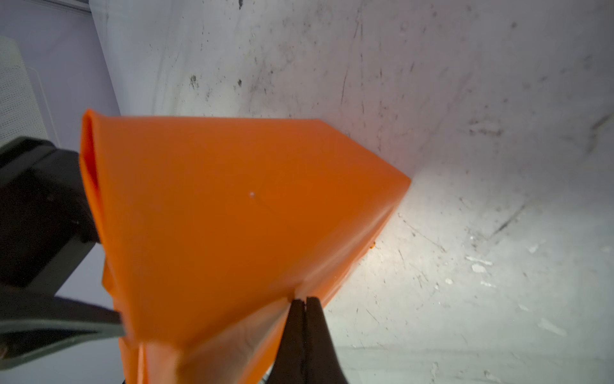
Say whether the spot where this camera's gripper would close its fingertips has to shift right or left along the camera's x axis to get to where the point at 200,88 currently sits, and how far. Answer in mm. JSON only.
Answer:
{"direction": "left", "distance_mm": 126}

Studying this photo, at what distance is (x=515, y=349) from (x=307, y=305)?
125 millimetres

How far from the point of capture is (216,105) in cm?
25.4

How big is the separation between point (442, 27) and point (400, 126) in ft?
0.16

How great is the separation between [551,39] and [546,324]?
0.406 ft

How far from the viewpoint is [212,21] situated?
0.741 feet

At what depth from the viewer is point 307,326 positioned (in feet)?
0.25

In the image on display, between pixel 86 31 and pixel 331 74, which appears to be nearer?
pixel 331 74

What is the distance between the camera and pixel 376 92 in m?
0.14

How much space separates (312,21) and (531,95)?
0.13 meters

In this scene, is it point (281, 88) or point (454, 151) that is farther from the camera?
point (281, 88)

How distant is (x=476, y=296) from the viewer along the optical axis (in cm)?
12.4

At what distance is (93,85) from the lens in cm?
53.1

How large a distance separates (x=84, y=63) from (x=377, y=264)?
76.4 cm

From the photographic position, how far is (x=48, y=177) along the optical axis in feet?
0.37

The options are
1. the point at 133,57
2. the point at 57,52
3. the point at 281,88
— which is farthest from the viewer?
the point at 57,52

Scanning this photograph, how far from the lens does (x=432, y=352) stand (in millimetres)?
148

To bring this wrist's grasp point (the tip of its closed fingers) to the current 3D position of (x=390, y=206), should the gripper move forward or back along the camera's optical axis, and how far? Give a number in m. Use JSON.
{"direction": "forward", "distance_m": 0.035}

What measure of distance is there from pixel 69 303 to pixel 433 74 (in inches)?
7.78

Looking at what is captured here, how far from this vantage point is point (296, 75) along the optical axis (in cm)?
17.2

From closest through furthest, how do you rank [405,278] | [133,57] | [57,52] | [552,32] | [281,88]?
[552,32] < [405,278] < [281,88] < [133,57] < [57,52]

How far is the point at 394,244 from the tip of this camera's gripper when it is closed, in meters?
0.09

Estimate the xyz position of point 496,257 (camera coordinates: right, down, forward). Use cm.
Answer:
(10.2, 3.6, 11.4)

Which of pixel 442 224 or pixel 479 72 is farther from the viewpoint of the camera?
pixel 442 224

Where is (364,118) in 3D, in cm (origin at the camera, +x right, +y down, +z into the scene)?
(4.1, -4.2, 14.4)

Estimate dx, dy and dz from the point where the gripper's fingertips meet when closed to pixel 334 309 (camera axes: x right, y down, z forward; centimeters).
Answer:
(3.0, 5.7, 10.5)

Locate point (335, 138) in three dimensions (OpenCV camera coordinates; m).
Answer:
(0.023, -0.032, 0.153)
